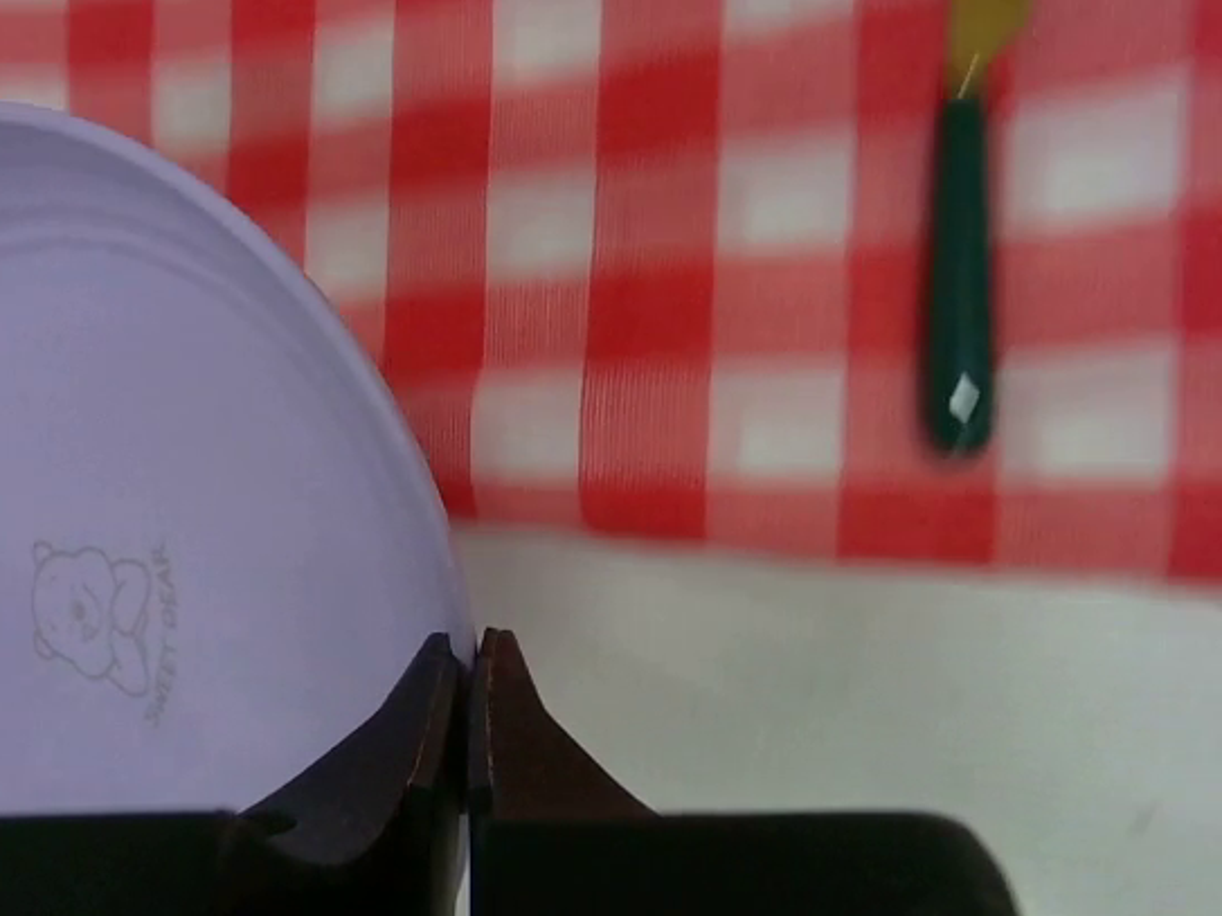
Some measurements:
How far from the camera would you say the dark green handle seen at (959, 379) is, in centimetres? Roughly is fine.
19 centimetres
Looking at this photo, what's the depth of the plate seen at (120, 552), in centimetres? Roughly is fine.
18 centimetres
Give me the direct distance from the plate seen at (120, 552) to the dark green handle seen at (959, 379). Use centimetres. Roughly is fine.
18 centimetres
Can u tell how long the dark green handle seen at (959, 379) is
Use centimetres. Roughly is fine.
8 centimetres
